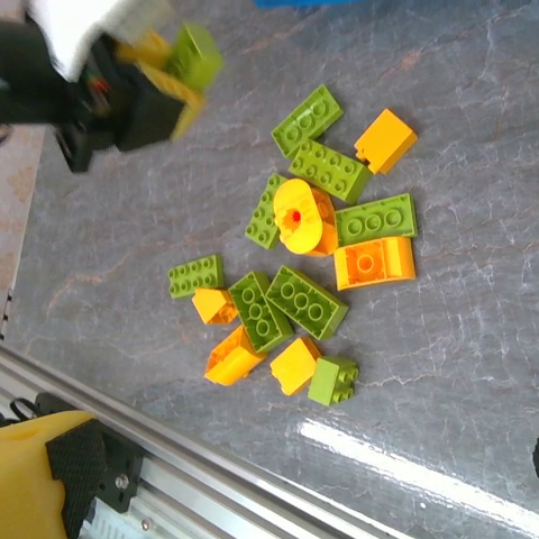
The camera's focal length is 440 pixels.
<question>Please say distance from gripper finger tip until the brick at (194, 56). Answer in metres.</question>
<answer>Around 0.284 metres.</answer>
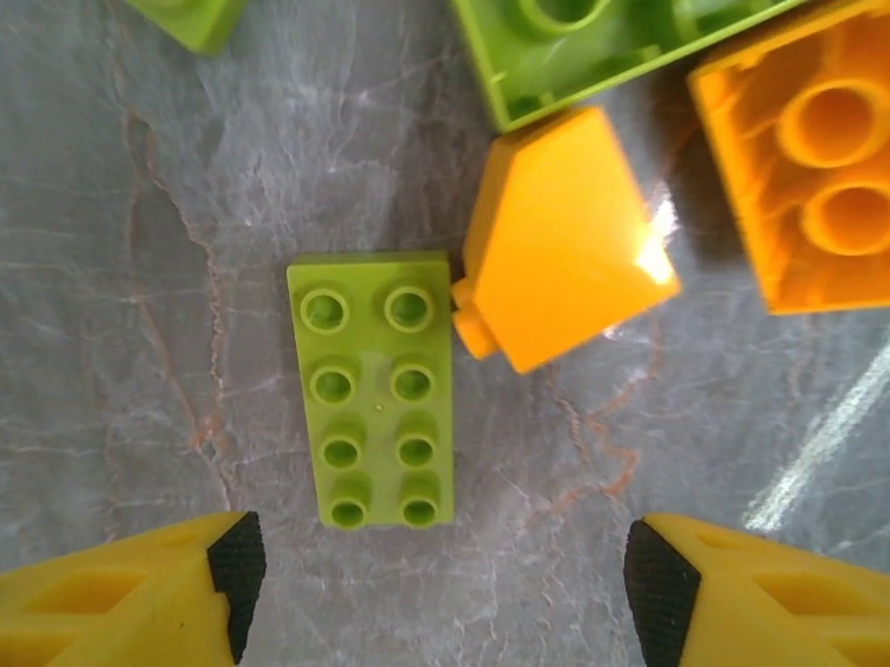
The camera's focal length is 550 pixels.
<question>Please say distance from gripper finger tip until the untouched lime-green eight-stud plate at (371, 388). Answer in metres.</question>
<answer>Around 0.035 metres.</answer>
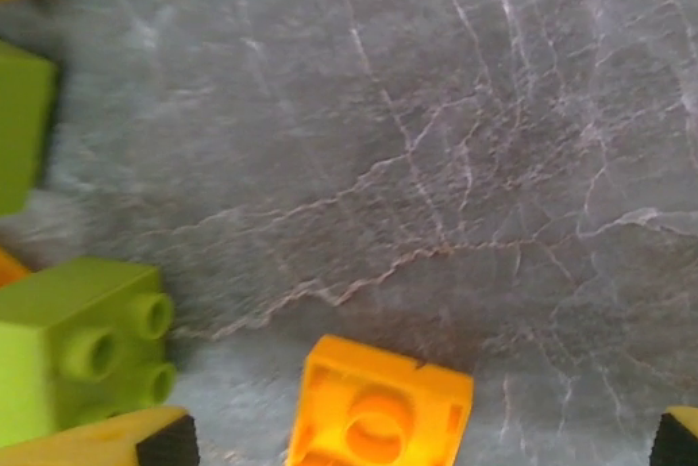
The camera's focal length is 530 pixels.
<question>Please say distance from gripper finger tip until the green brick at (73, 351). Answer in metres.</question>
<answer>Around 0.061 metres.</answer>
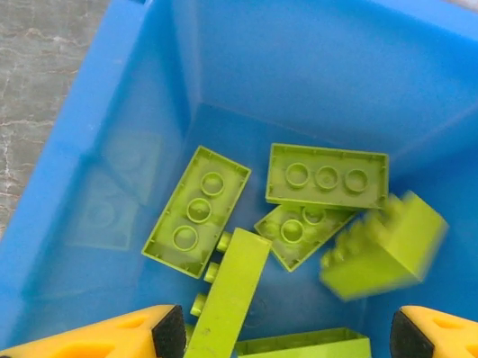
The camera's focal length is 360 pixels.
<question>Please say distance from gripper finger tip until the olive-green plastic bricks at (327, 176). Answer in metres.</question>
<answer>Around 0.108 metres.</answer>
